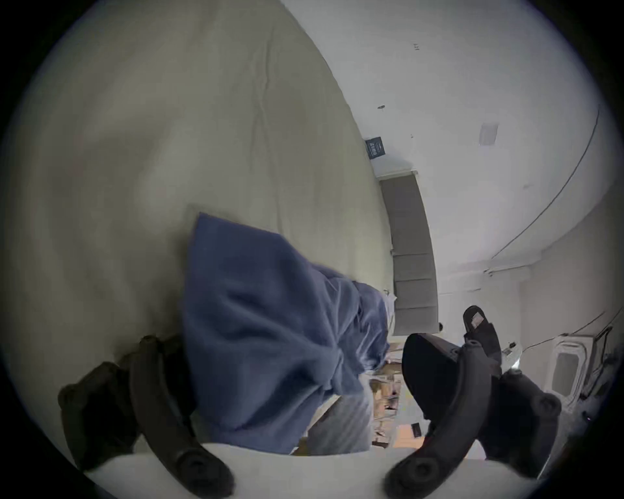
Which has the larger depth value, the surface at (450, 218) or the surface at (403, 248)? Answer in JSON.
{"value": "surface at (450, 218)"}

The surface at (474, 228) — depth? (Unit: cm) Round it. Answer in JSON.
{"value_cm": 198}

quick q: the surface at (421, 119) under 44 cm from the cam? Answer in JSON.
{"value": false}

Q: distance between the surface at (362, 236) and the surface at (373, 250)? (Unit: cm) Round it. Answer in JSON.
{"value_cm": 16}

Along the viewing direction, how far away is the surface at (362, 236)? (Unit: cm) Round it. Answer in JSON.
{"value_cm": 45}

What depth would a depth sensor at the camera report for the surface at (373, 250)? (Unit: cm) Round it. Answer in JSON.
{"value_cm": 58}

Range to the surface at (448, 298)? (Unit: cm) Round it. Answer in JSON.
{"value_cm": 354}

